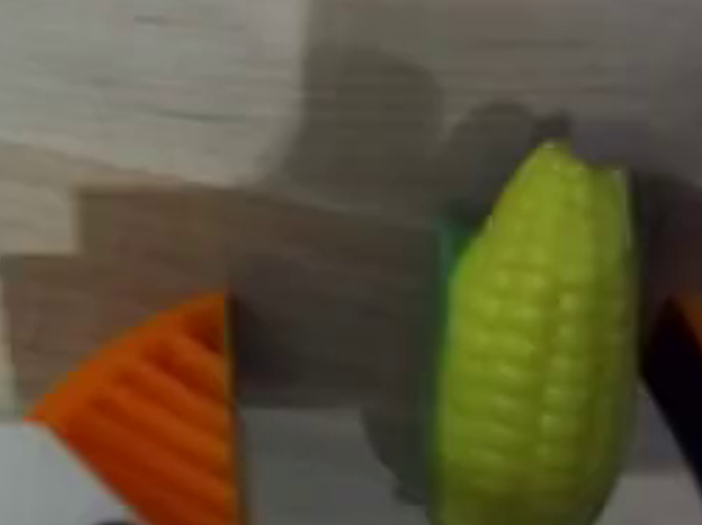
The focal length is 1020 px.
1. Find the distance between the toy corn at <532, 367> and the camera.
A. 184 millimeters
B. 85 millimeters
A.
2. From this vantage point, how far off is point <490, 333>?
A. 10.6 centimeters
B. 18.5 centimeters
B.
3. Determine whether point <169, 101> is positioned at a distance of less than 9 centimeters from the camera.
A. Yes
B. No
B.
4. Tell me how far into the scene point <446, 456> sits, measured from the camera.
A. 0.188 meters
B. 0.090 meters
A.
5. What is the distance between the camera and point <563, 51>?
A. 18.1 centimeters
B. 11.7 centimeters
A.
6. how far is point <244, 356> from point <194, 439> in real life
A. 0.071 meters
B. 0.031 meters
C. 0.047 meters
C.
